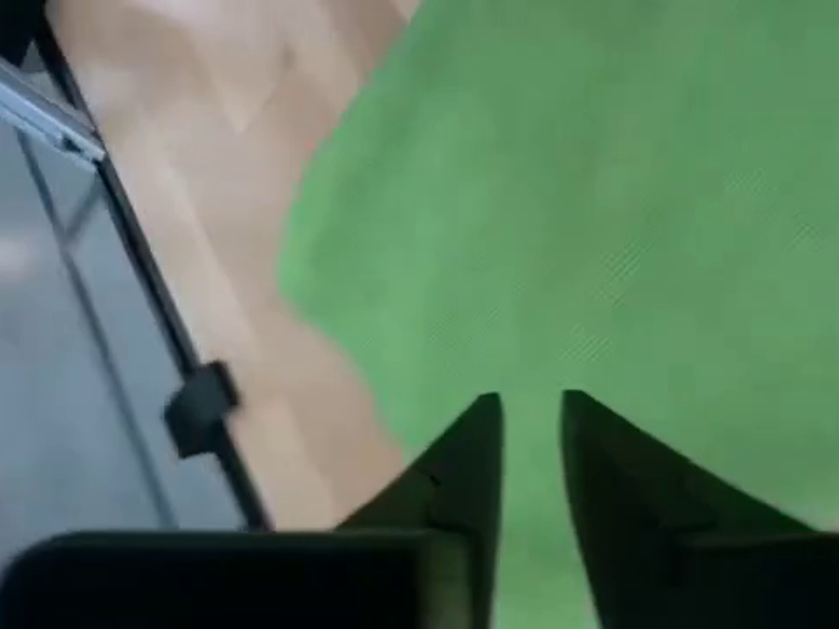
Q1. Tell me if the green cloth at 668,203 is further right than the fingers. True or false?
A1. true

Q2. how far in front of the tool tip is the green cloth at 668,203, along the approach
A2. about 6.4 centimetres

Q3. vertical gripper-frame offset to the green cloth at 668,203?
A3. up: 3.0 centimetres

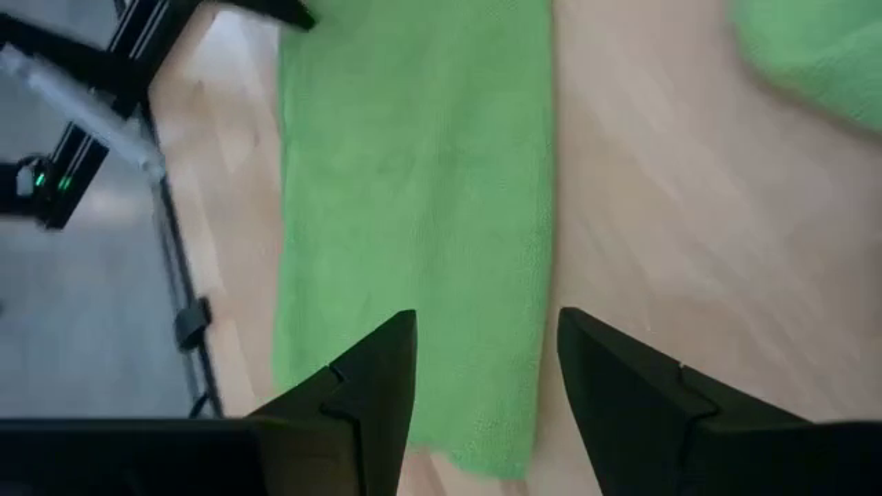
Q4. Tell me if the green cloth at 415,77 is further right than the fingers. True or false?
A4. false

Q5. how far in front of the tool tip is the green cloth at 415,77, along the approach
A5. about 18.1 centimetres

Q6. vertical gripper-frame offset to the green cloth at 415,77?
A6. up: 5.9 centimetres

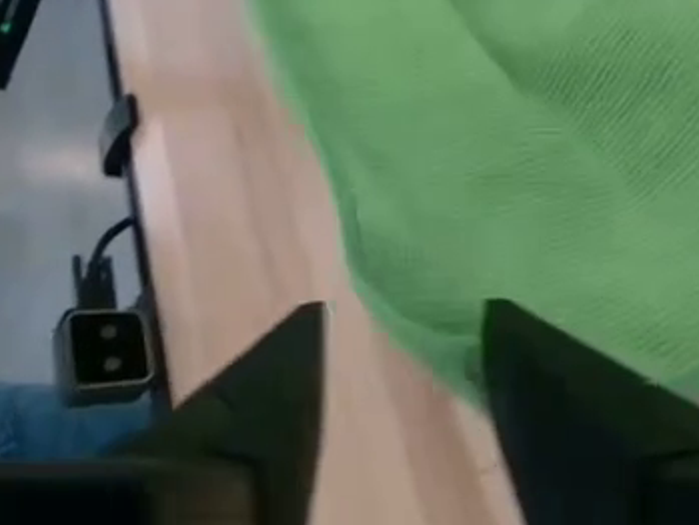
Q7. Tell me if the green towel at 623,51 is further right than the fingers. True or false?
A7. true

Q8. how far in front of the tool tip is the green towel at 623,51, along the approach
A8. about 7.5 centimetres

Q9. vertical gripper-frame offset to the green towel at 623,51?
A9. up: 3.7 centimetres

